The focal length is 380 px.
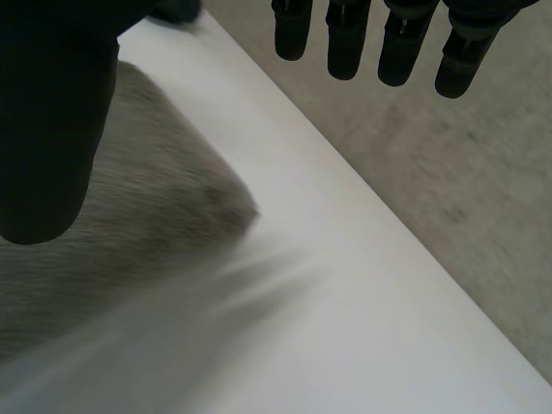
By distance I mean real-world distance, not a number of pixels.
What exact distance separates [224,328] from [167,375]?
51mm

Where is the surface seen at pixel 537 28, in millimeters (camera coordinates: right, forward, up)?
(356, 517, 242)

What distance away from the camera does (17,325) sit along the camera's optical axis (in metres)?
0.17

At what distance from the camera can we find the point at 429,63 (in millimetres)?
595

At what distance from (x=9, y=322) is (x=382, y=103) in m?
0.60

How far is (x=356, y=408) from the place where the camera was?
10.19 inches

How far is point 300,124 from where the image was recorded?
2.162 ft

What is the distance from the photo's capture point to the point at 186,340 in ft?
0.70

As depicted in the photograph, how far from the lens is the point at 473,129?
1.876ft

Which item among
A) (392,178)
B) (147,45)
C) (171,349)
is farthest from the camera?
(392,178)

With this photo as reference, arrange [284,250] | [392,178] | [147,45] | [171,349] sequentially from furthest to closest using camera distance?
1. [392,178]
2. [147,45]
3. [284,250]
4. [171,349]

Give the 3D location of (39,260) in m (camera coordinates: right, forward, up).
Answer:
(-0.117, 0.187, -0.027)

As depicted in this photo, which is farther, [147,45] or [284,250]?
[147,45]

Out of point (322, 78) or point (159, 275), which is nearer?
point (159, 275)

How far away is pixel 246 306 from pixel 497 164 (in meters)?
0.47

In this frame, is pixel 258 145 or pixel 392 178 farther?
pixel 392 178

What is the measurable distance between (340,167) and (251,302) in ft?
1.32

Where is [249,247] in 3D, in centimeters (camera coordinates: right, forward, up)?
(-2.1, 31.2, -3.3)

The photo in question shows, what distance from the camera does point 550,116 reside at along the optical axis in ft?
1.70

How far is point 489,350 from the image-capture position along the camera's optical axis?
48.9 cm

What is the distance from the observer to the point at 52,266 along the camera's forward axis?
18.9 cm

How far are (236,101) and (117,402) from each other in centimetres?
43.0

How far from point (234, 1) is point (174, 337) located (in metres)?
0.76
